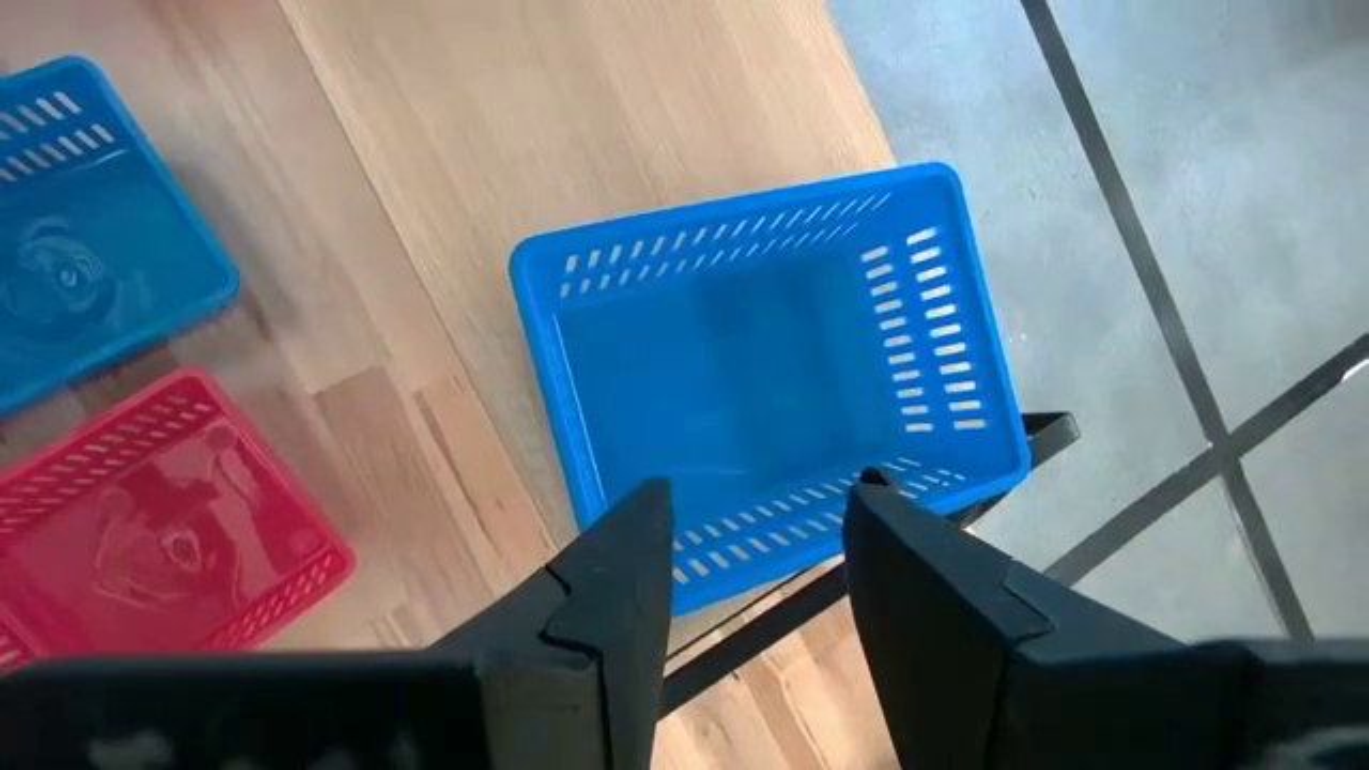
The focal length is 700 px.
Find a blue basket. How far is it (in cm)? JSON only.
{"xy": [762, 334], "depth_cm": 26.9}
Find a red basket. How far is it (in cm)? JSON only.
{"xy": [174, 552], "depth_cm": 33.0}
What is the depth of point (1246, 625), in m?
1.774
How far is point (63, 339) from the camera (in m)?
0.319
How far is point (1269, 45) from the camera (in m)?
1.813
